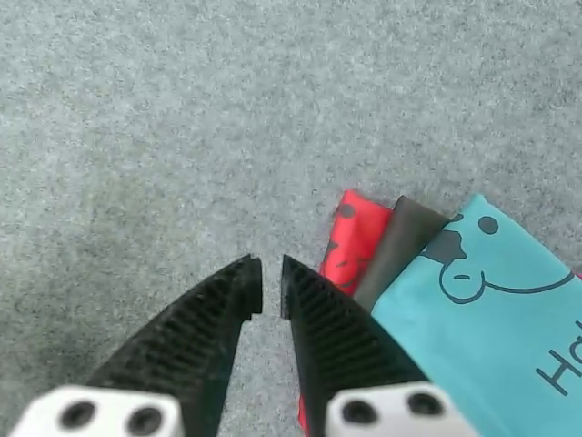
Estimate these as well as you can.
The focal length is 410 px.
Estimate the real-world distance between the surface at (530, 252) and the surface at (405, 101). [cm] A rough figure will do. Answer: 12 centimetres
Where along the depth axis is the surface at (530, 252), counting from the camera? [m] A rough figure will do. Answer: 0.23 metres
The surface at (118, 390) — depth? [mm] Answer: 79 millimetres
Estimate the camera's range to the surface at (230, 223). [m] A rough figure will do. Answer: 0.26 metres
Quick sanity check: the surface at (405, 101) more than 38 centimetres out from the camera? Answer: no
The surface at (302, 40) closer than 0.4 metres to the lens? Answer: yes
